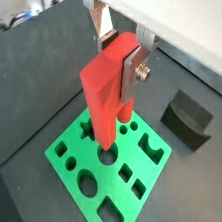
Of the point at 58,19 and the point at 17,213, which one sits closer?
the point at 17,213

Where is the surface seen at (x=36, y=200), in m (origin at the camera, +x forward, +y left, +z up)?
(0.332, 0.179, -0.164)

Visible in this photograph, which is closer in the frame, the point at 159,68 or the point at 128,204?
the point at 128,204

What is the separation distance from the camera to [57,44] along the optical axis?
1.340ft

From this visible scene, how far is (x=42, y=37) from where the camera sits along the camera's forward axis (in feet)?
1.248

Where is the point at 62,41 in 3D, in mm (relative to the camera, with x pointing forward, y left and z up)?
(415, 142, 163)

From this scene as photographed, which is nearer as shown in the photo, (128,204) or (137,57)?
(137,57)

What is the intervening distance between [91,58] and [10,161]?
0.342 meters

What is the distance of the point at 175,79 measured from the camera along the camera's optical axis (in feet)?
1.717

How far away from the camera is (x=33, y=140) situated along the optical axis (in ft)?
1.300

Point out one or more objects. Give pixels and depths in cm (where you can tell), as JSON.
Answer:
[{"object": "green block", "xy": [106, 178], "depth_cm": 31.4}, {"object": "dark grey block", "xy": [185, 117]}]

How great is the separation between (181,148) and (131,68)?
0.365 meters

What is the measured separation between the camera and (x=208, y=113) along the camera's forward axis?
418mm

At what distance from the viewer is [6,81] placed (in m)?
0.339

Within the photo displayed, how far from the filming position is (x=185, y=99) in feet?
1.458

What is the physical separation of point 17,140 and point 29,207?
139 millimetres

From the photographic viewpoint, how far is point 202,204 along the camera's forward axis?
343 millimetres

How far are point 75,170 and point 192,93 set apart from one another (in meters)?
0.456
